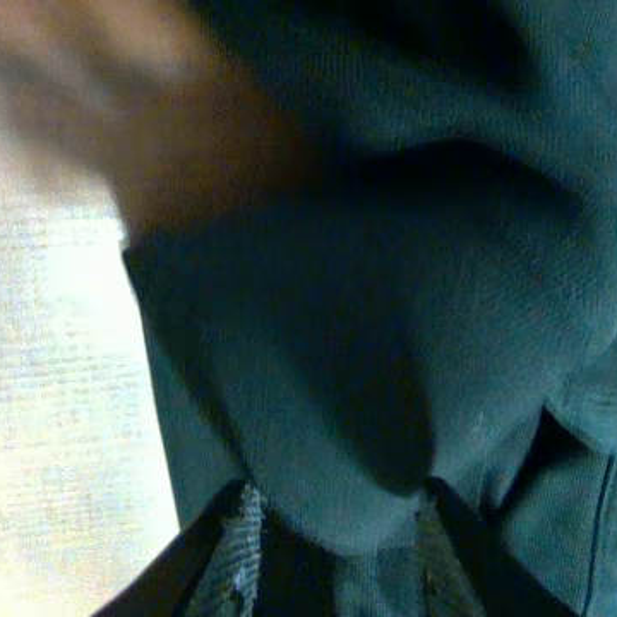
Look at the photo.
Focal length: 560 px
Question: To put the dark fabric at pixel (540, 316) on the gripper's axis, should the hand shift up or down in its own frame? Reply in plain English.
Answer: For pointing at the dark fabric at pixel (540, 316), the required vertical shift in gripper coordinates is up.

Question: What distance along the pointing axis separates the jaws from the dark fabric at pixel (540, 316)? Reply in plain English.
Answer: In the pointing direction, the distance still to close between the jaws and the dark fabric at pixel (540, 316) is 1.6 cm.

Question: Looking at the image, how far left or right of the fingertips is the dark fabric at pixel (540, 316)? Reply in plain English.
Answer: The left/right displacement of the dark fabric at pixel (540, 316) relative to the tool tip is 3.8 cm to the right.

